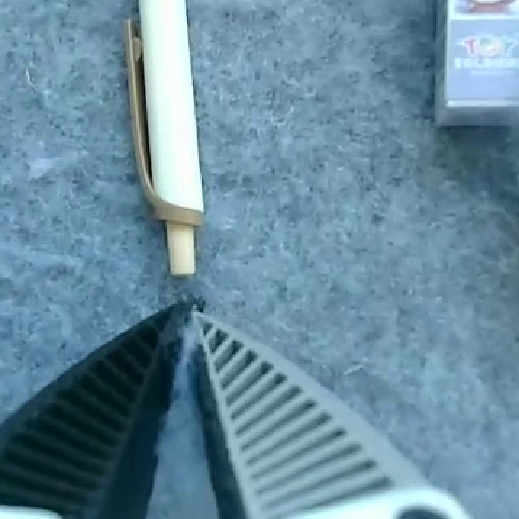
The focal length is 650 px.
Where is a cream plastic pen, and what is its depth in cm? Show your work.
Position in the image: (164, 93)
Endpoints: (128, 79), (192, 73)
Size in the image = √((192 - 128)² + (79 - 73)²) = 64 px
True size ≈ 1.5 cm
Depth = focal length × true size / size in the image = 650 × 1.5 / 64 = 15.2 cm
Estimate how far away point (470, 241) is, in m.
0.14
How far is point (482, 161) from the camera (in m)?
0.14
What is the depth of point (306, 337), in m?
0.14
